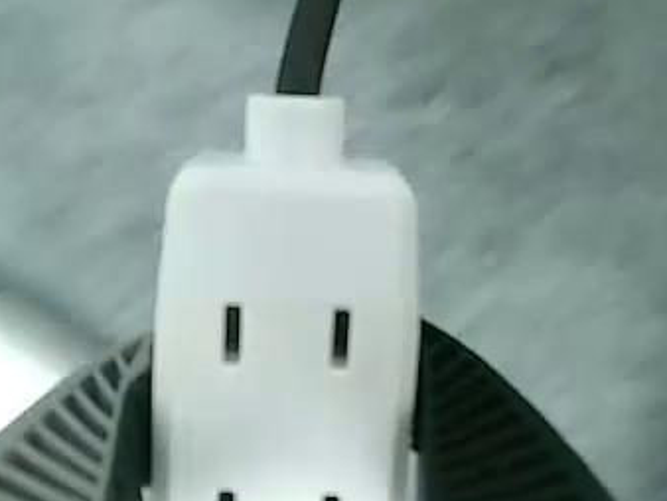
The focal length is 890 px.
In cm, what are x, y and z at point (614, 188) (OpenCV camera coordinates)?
(6.9, -1.5, 22.1)

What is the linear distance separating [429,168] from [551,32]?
0.043 m

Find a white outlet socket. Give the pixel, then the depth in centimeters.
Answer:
(283,233), 10.7 centimeters

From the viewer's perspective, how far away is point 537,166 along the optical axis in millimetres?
221

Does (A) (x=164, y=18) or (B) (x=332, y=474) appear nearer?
(B) (x=332, y=474)

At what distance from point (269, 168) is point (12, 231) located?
14.8 centimetres

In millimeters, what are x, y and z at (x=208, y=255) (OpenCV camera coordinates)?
(-15, 1, 107)

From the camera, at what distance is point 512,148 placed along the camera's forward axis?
0.219m

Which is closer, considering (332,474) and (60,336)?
(332,474)

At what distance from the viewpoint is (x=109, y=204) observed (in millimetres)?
230

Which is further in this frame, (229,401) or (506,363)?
(506,363)

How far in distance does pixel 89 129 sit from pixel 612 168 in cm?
13.0

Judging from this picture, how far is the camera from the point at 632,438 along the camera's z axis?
9.63 inches

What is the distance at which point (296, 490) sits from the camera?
0.364ft

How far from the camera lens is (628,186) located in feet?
0.724

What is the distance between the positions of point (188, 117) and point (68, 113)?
31mm

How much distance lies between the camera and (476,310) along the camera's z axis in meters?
0.235

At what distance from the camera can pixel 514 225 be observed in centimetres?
22.6
